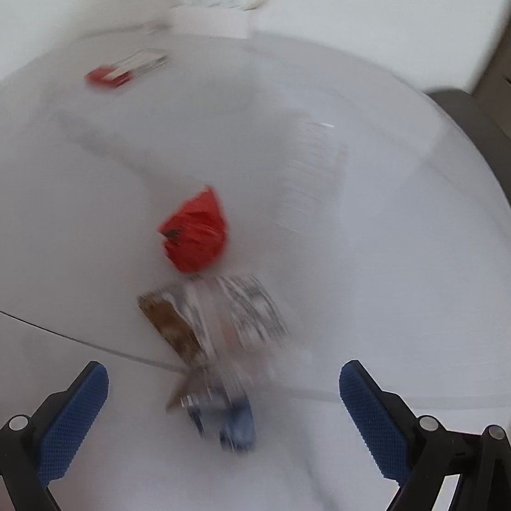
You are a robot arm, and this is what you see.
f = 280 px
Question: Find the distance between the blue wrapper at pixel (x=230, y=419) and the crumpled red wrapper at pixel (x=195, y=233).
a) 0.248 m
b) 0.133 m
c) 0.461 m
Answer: b

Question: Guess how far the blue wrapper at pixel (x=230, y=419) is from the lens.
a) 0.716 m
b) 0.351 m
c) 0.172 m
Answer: c

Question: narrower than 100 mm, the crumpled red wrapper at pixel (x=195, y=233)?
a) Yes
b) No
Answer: a

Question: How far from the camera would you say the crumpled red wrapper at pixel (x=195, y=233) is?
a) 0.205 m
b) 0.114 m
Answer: a

